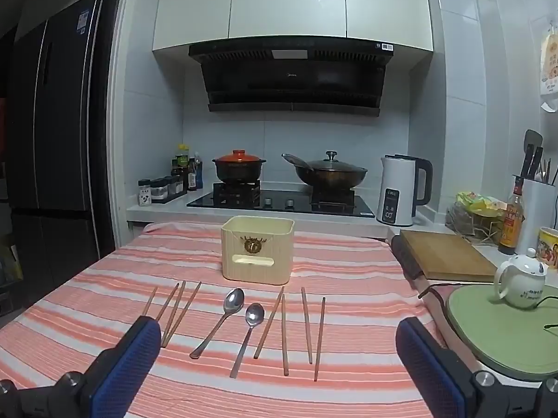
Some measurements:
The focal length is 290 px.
Find the true width of the cream utensil box.
[A] 16.6 cm
[B] 34.7 cm
Answer:
A
As seen in the photo, which lies farther from the camera: the pot at pixel [324, 174] or the wooden cutting board at pixel [443, 256]?
[A] the wooden cutting board
[B] the pot
Answer:
B
